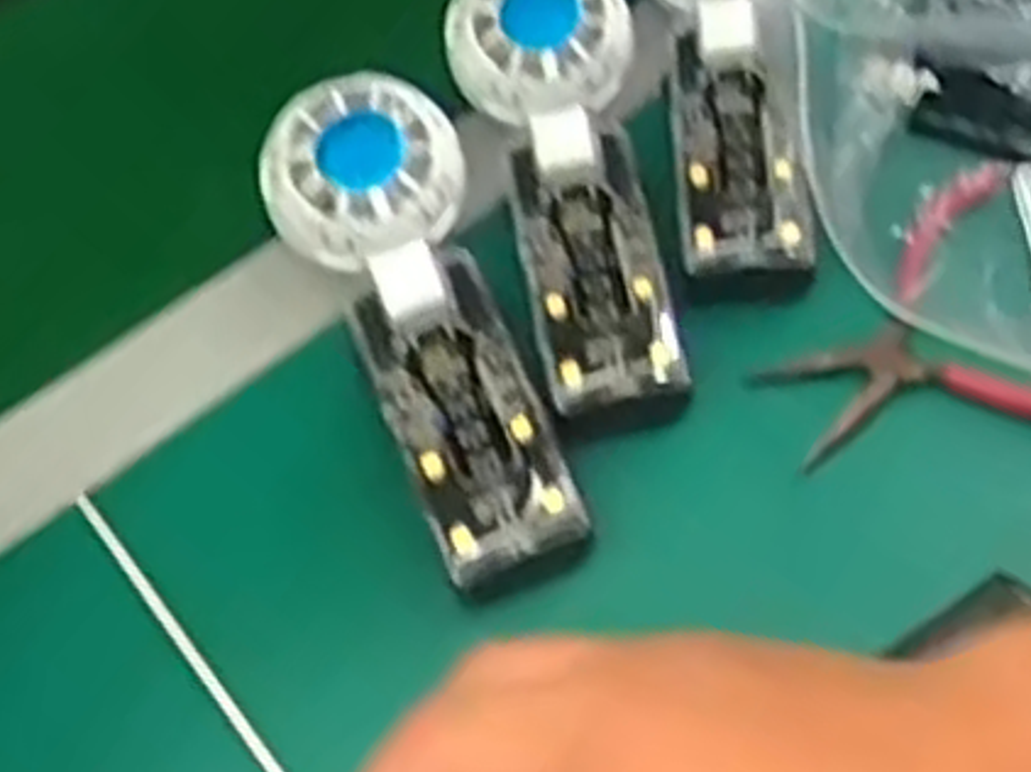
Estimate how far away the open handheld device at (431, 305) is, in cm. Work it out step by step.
Endpoints: (328, 78), (501, 582)
True size: about 16.5 cm
Size in pixels = sqrt((501 - 328)^2 + (582 - 78)^2) = 533 px
Focal length: about 1420 px
Distance = focal length * true size / size in pixels = 1420 * 16.5 / 533 = 44.0 cm
